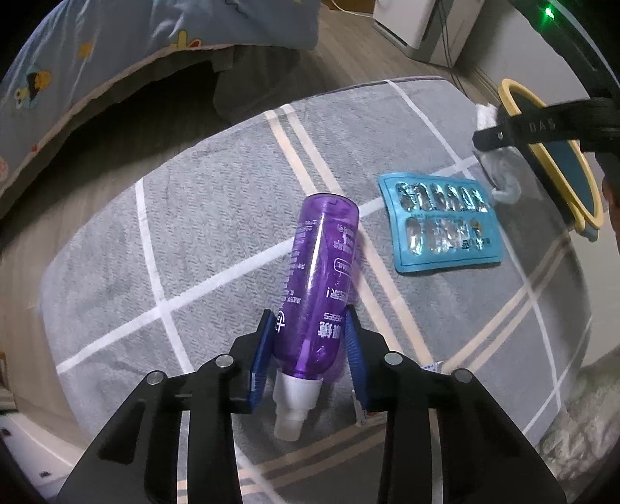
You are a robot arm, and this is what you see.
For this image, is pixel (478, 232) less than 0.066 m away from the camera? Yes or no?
no
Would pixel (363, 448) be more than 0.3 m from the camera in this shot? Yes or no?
no
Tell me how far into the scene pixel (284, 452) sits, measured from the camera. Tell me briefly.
It's about 0.106 m away.
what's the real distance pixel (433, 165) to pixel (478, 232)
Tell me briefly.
I'd say 0.063 m.
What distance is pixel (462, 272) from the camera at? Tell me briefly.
About 0.139 m from the camera.
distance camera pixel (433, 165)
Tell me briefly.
About 0.160 m.
